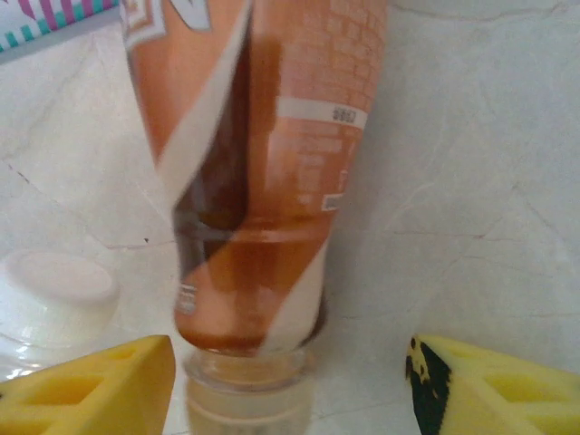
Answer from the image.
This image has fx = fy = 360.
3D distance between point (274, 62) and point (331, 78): 1.1 cm
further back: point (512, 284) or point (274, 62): point (512, 284)
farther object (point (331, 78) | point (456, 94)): point (456, 94)
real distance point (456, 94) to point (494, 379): 6.9 cm
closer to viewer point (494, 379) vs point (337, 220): point (494, 379)
